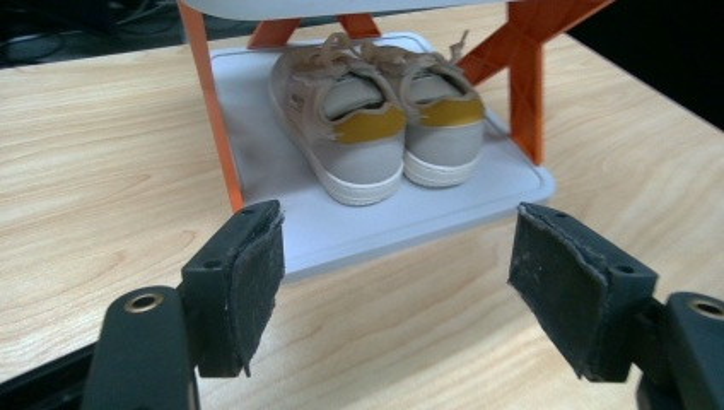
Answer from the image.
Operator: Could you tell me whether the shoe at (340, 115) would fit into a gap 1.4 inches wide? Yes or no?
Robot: No
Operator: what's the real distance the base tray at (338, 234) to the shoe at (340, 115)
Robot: 77 millimeters
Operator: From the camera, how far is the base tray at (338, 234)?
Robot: 246 millimeters
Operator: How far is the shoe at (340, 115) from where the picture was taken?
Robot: 235 millimeters
